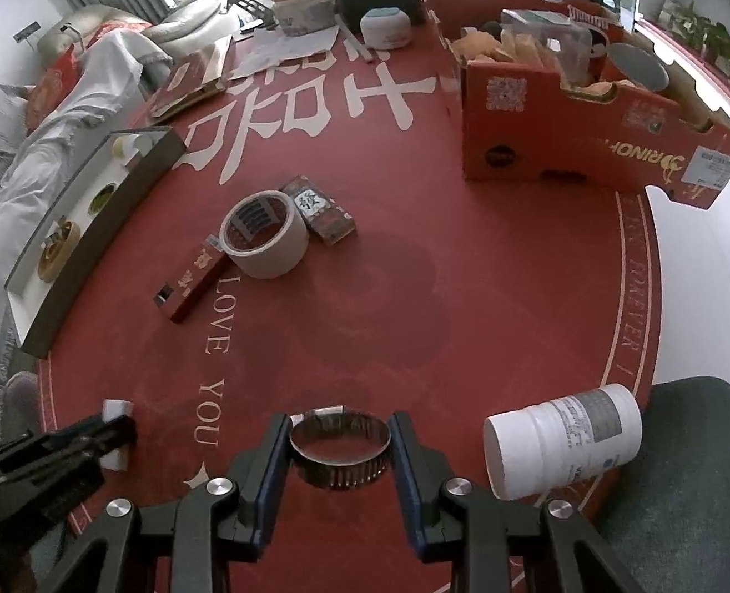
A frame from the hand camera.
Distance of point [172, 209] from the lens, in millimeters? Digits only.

280

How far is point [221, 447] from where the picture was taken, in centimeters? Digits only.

17.2

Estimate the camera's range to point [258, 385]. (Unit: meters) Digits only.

0.185

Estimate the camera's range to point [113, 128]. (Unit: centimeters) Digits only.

99.5

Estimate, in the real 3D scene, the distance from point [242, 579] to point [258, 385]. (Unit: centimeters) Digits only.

11.8

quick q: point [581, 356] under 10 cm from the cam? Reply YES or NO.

NO

